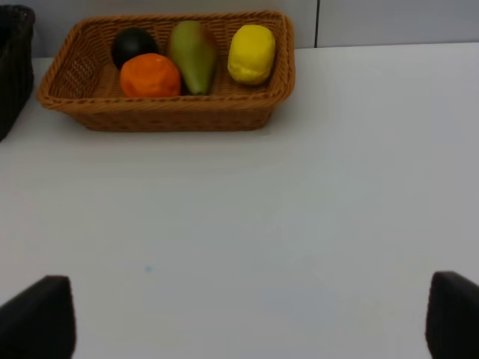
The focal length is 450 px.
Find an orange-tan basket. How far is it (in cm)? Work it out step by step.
Location: (173, 113)
Edges: (43, 78), (295, 69)
Size in the image = √((295 - 43)² + (78 - 69)²) = 252 px
Physical size ≈ 29.3 cm
Depth = focal length · physical size / size in the image = 450 · 29.3 / 252 = 52.3 cm
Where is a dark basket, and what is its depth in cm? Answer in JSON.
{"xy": [14, 60], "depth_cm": 55.2}
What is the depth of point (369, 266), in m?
0.419
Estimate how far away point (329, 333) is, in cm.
37.9
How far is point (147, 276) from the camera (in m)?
0.428
